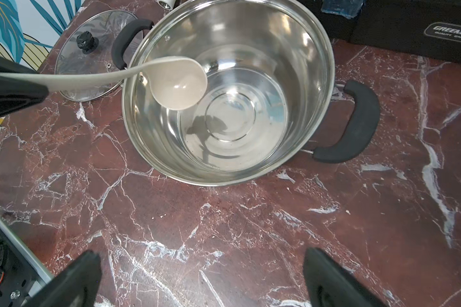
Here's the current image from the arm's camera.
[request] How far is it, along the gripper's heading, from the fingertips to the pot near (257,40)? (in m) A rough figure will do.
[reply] roughly 0.29 m
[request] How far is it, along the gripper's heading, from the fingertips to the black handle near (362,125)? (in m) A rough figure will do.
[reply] roughly 0.12 m
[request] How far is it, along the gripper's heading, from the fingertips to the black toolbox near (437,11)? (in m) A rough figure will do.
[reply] roughly 0.22 m
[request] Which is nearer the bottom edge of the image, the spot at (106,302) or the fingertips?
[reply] the spot at (106,302)
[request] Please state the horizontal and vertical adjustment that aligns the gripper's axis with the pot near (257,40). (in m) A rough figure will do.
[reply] right by 0.08 m / up by 0.06 m
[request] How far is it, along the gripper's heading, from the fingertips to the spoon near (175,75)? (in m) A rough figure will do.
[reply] roughly 0.26 m
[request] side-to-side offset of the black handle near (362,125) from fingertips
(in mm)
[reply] right by 146 mm
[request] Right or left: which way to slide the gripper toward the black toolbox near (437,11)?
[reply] right
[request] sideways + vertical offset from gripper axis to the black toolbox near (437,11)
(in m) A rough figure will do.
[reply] right by 0.27 m / up by 0.10 m
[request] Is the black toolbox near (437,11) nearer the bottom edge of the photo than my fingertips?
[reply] no
